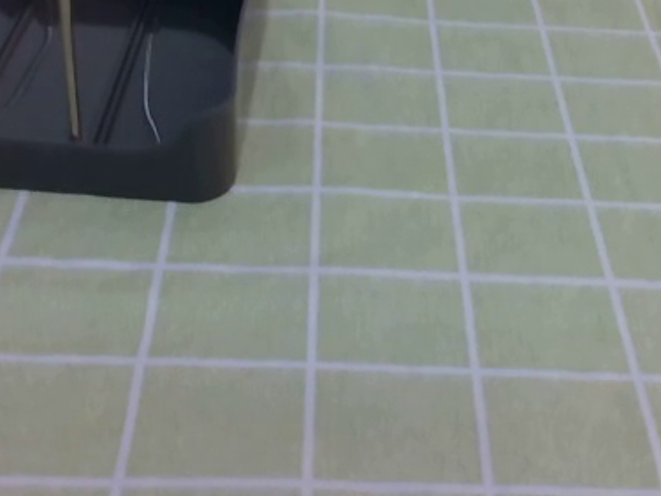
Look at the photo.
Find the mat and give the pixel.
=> (535,303)
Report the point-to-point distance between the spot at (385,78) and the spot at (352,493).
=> ~20 centimeters
